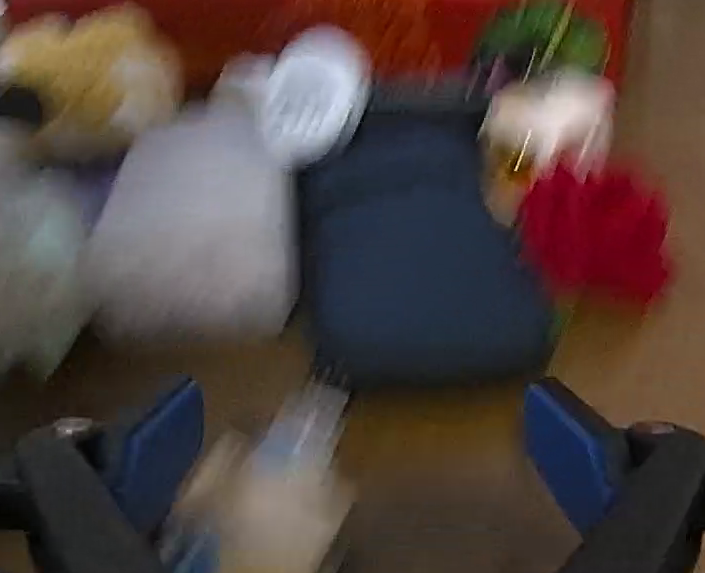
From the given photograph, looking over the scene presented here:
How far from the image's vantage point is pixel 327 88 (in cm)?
24.6

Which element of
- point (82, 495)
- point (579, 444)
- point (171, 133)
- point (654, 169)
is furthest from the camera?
point (654, 169)

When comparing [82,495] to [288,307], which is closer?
[82,495]

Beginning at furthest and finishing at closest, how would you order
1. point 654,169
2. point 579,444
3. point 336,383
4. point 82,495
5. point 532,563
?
1. point 654,169
2. point 336,383
3. point 532,563
4. point 579,444
5. point 82,495

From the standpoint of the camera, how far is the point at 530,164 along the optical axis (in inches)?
9.91

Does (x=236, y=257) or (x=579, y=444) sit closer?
(x=579, y=444)

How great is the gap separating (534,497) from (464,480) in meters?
0.02

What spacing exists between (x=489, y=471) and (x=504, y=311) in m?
0.04

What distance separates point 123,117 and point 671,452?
0.787ft

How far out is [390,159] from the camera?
0.25 m

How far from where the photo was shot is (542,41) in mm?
297

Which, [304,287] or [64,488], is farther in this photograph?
[304,287]

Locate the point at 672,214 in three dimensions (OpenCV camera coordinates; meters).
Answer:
(0.127, -0.027, 0.275)

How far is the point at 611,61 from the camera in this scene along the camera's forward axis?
299 millimetres

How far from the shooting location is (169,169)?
252mm

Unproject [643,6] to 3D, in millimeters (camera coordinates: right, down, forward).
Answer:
(191, -180, 433)

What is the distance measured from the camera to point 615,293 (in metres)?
0.24

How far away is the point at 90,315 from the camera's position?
0.773ft

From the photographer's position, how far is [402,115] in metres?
0.27

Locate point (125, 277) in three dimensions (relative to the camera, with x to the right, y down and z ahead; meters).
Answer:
(-0.070, -0.002, 0.222)

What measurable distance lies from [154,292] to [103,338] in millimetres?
40

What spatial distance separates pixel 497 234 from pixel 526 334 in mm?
37

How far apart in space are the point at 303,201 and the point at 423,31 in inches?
4.34
